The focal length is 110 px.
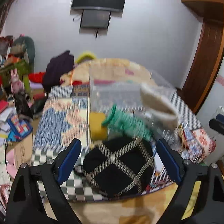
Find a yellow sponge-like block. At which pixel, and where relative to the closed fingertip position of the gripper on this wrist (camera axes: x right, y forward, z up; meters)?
(97,126), offset (-0.036, 0.067, 0.008)

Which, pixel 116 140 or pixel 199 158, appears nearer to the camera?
pixel 116 140

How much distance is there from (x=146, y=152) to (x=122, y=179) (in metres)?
0.06

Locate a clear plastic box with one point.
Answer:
(119, 93)

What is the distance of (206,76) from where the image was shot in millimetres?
1332

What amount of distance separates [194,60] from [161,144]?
100.61 inches

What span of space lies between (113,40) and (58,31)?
86.5cm

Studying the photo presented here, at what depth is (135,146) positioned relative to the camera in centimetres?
15.5

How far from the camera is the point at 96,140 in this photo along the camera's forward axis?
201mm

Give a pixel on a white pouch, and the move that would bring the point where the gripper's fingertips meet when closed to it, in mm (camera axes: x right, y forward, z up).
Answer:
[160, 107], offset (90, 70, 44)

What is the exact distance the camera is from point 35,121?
54.6 cm

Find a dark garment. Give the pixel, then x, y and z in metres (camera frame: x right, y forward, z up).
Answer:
[58, 69], at (-0.445, 0.744, 0.349)

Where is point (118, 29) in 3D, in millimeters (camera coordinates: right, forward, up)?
(76, 1229, 1225)

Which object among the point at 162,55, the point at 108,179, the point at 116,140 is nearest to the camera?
the point at 108,179

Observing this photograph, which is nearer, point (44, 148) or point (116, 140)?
point (116, 140)

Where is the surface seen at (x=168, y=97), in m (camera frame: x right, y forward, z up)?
(0.178, 0.299, 0.045)

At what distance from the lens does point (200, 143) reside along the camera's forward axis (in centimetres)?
22.3

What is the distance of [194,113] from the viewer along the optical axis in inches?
47.26

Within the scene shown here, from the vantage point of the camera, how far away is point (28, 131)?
0.47 metres

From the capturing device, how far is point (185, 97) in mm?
1992

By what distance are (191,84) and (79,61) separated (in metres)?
2.26
